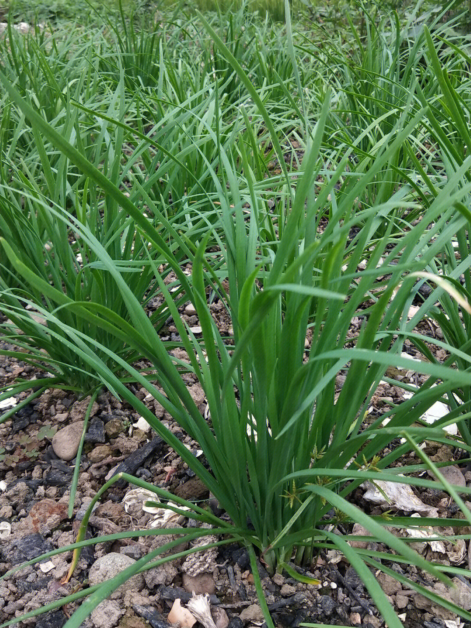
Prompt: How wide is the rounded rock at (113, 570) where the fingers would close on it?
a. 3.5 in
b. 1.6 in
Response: b

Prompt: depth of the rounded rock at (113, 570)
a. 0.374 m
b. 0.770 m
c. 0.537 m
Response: c

